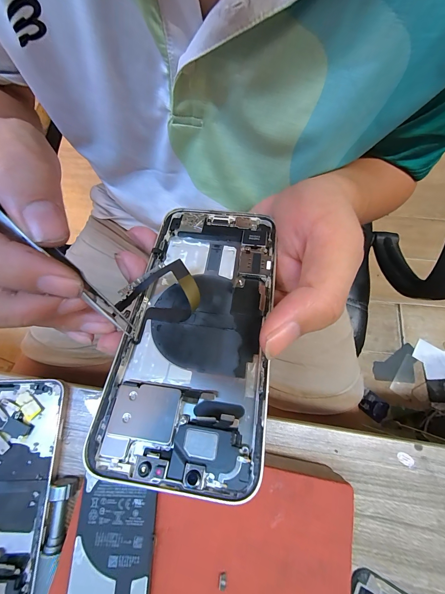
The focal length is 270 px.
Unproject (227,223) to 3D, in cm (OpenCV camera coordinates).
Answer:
(0.3, -4.7, 16.7)

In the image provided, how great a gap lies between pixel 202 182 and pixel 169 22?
117mm

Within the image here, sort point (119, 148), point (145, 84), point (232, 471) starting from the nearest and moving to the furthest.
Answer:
1. point (232, 471)
2. point (145, 84)
3. point (119, 148)

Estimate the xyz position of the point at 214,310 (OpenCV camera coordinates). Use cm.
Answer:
(-0.4, 0.7, 14.1)

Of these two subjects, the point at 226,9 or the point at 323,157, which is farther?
the point at 323,157

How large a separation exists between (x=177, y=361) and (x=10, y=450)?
175 mm

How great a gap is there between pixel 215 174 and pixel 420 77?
0.166 meters

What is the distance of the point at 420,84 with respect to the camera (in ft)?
0.614

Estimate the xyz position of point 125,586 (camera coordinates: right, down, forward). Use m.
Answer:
(-0.052, 0.153, 0.142)

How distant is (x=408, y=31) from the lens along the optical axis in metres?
0.158

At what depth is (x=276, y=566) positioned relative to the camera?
148 millimetres

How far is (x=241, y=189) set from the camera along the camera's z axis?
0.267 meters

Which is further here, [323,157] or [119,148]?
[119,148]

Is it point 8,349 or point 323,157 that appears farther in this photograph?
point 8,349

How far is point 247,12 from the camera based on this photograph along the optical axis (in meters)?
0.149

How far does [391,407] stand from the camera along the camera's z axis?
2.907ft

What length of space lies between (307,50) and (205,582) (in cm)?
32.2

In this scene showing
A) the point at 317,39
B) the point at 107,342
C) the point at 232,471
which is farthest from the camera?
the point at 317,39

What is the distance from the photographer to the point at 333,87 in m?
0.187

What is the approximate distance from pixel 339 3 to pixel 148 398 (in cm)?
23.9

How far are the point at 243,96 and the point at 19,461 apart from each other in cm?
31.8

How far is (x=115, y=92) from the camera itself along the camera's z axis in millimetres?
216

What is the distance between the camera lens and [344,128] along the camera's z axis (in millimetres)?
212
